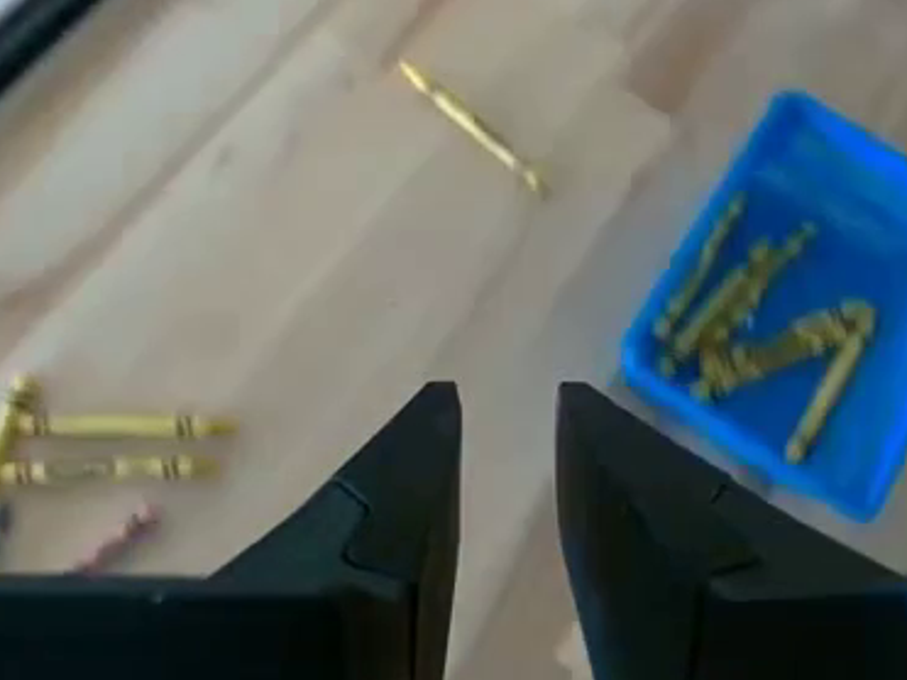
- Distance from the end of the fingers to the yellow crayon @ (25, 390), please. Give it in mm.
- 302 millimeters
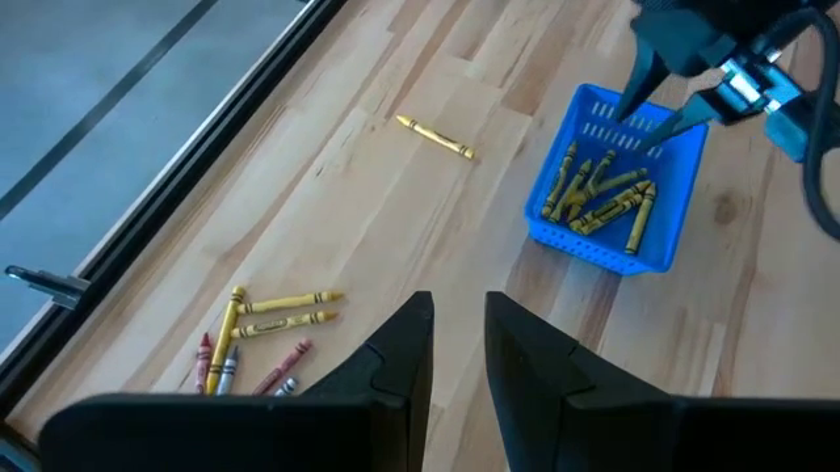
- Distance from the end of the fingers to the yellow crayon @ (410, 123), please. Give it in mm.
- 362 millimeters
